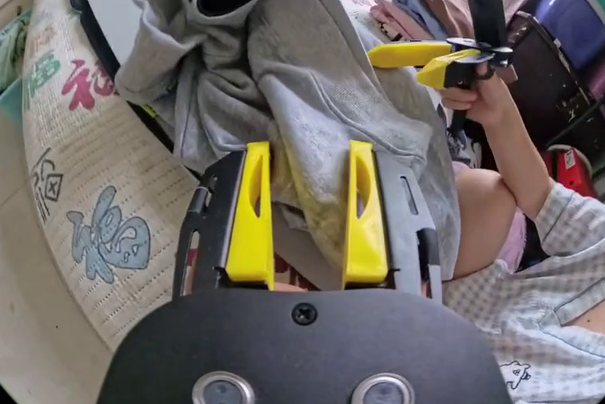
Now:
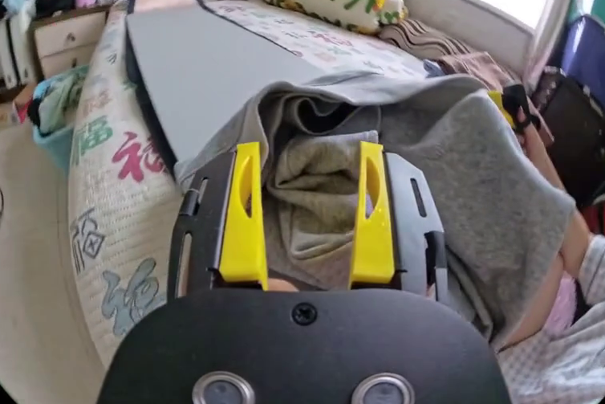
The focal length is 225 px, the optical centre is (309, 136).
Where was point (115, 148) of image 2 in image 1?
[64, 80]
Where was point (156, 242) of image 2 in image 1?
[114, 168]
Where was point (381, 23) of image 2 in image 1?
out of view
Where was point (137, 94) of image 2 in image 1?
[83, 20]
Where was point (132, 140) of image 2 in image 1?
[80, 67]
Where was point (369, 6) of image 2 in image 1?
out of view
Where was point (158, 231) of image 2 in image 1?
[114, 156]
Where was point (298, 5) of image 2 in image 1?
out of view
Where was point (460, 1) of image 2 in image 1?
out of view
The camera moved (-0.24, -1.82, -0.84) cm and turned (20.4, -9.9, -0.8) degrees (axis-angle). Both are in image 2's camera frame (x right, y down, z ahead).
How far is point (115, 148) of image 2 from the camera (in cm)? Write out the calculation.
Match in image 1: (64, 80)
Lens distortion: too large to triangulate
Depth ~ 25.8 cm
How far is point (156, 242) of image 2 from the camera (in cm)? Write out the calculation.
Match in image 1: (114, 168)
Lens distortion: too large to triangulate
Depth ~ 18.3 cm
